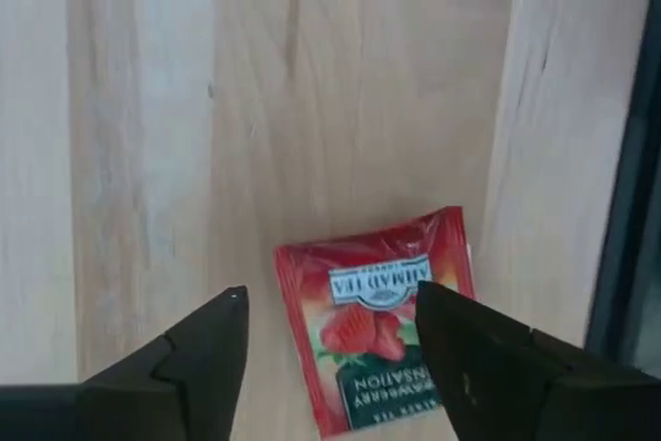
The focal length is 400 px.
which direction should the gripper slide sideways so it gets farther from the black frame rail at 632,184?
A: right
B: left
B
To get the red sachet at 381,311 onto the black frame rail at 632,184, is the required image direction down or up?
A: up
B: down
A
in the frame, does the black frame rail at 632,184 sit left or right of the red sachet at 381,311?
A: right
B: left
A
